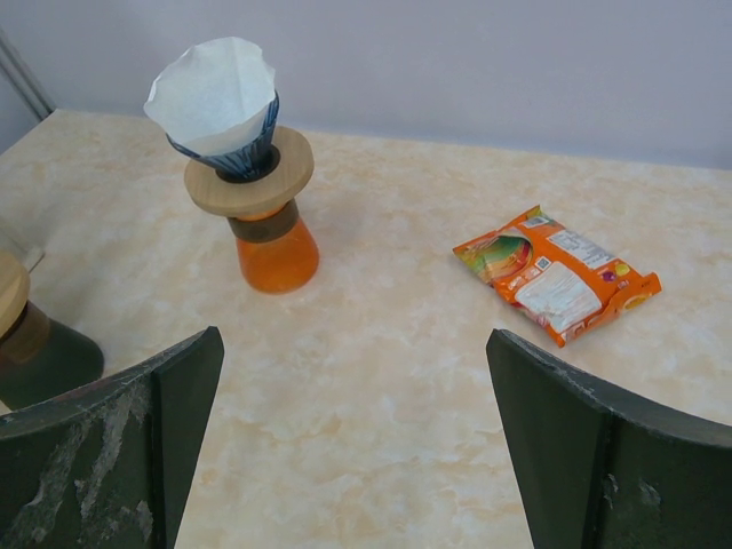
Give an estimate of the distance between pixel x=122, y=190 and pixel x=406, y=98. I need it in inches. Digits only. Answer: 16.6
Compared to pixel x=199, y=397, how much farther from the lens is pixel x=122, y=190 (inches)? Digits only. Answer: 20.1
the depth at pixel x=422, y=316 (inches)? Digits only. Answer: 18.1
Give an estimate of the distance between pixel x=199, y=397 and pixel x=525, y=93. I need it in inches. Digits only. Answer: 22.4
